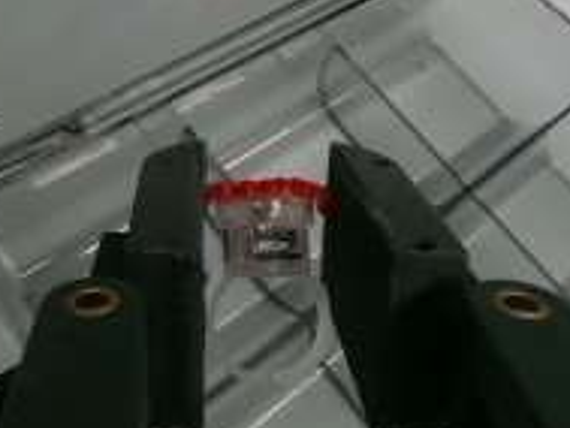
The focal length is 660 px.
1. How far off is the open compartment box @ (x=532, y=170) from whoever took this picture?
23.8 centimeters.
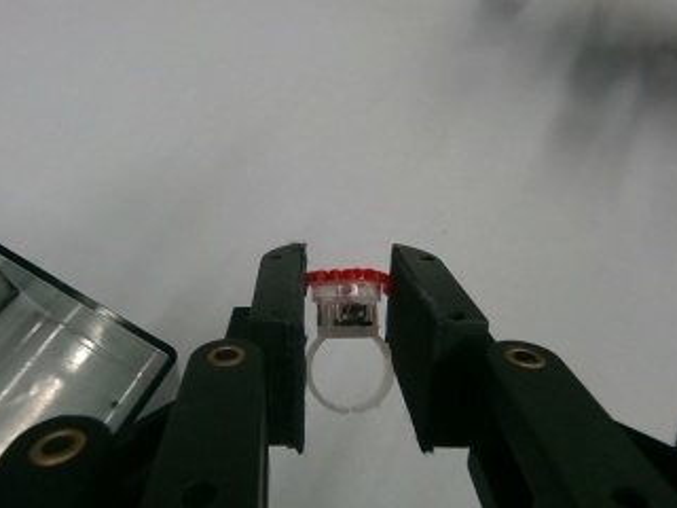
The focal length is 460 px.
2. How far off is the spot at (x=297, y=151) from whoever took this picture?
20.3 centimeters.
